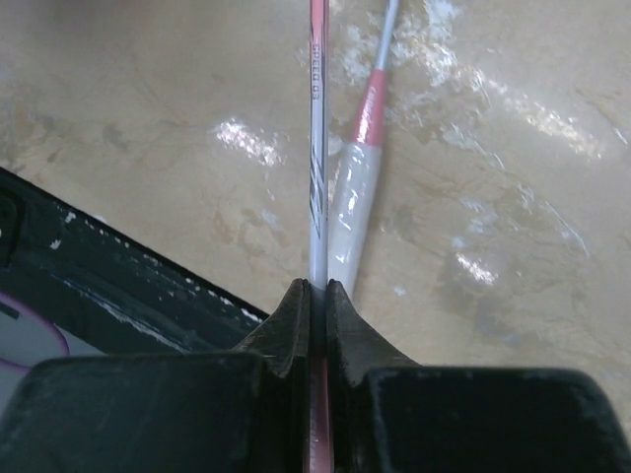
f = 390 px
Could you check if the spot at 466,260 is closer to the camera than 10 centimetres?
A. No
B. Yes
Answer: A
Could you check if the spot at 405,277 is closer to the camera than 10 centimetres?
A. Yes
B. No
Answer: B
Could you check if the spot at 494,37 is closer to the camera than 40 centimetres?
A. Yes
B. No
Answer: A
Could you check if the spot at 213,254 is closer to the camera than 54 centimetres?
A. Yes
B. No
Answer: A
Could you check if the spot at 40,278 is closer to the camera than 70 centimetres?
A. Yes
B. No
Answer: A
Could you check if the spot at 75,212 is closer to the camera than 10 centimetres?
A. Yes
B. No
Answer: B
